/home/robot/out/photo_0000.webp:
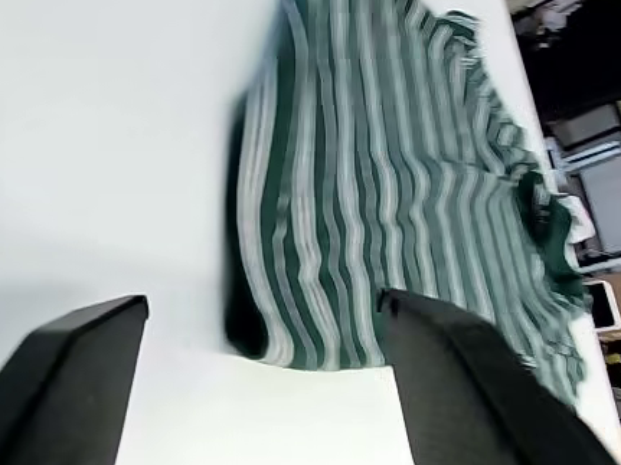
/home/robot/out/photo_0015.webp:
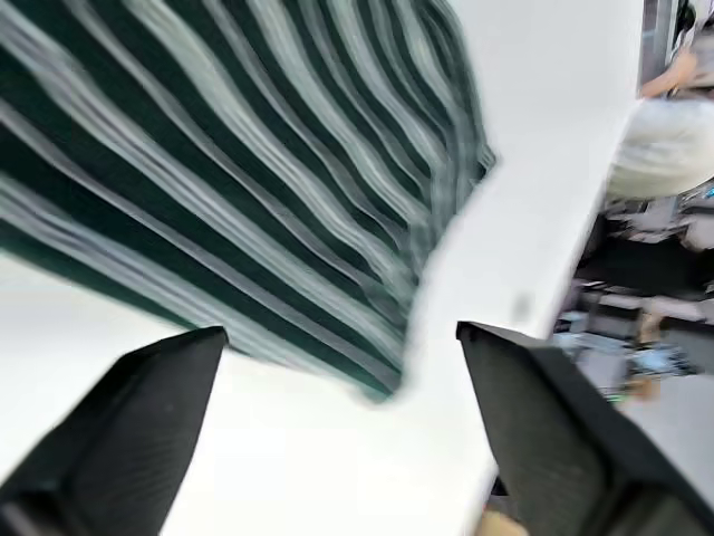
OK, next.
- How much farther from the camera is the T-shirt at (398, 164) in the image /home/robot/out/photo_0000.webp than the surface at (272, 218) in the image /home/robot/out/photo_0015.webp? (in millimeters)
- 107 mm
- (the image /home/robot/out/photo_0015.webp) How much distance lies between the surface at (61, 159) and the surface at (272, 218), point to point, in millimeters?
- 81 mm
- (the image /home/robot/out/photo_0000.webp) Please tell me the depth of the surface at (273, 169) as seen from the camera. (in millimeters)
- 186 mm
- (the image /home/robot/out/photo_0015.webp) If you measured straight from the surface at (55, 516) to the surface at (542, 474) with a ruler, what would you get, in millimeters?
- 80 mm
